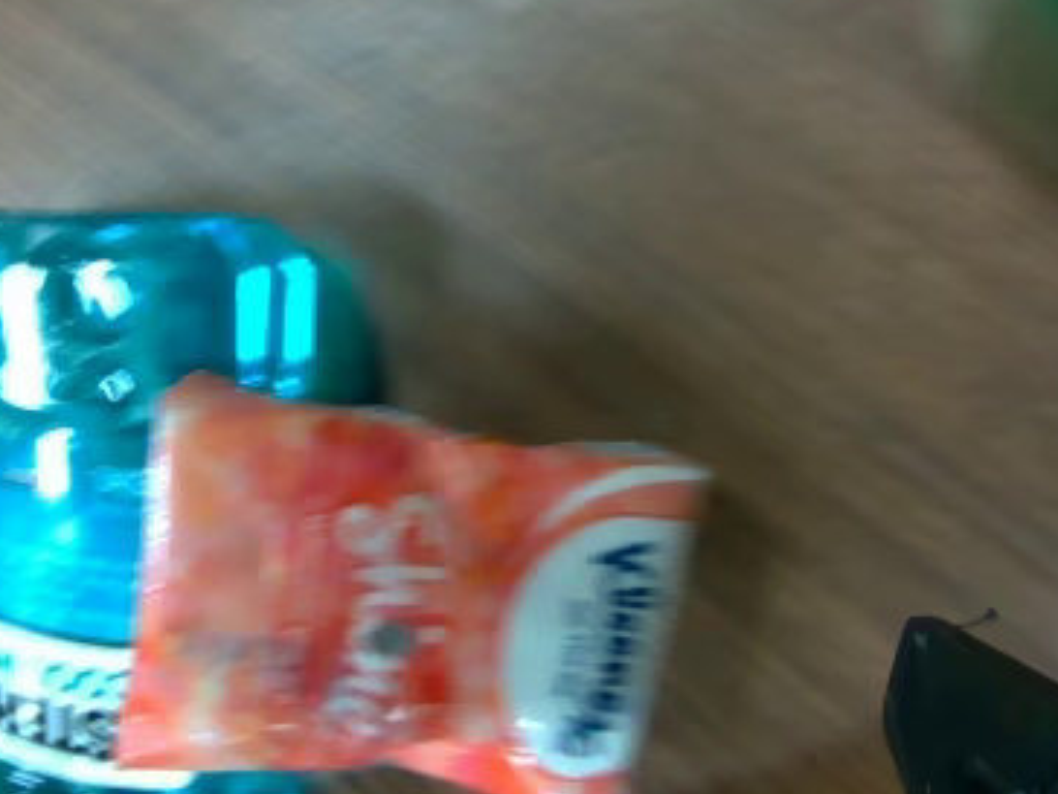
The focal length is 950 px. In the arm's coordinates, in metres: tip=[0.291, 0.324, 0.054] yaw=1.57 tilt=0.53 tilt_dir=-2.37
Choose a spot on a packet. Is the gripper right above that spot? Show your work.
Packet: pixel (408, 577)
Where the gripper would land: (511, 580)
Error right in the picture ≈ -0.012 m
Error up in the picture ≈ 0.000 m
Picture right, in the arm's axes = (cos(yaw), sin(yaw)) = (cos(1.57), sin(1.57)) = (0.001, 1.000)
Picture up, in the arm's axes = (-sin(yaw), cos(yaw)) = (-1.000, 0.001)
Move = error right × picture right + error up × picture up = -0.012 × (0.001, 1.000) + 0.000 × (-1.000, 0.001) = (0.000, -0.012) m
Target = tip + move = (0.291, 0.324) + (0.000, -0.012) = (0.291, 0.312) m
Length of the move = √(0.000² + (-0.012)²) = 0.012 m
Lined up (within 0.02 m)? 0.012 < 0.02, so yes
